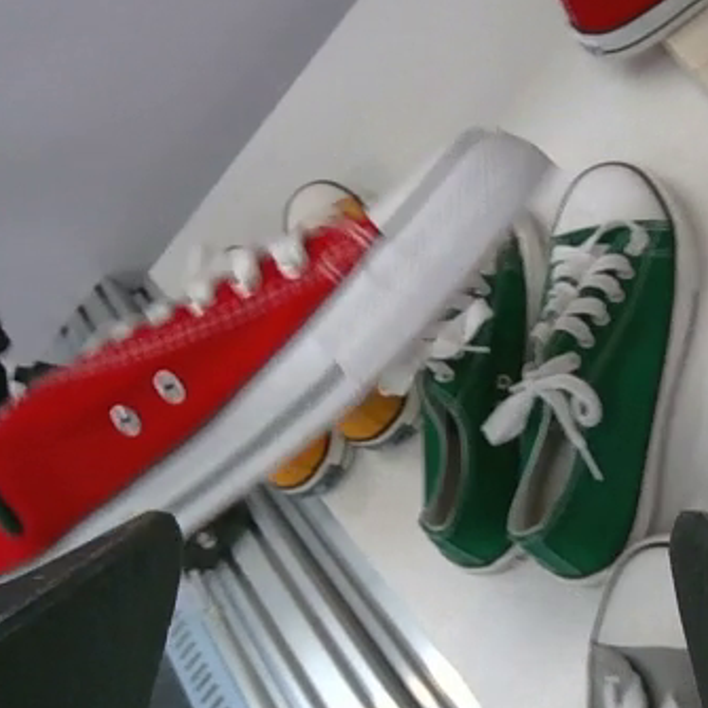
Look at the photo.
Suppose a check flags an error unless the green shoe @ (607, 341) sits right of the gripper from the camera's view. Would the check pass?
yes
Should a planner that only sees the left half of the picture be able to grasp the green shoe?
no
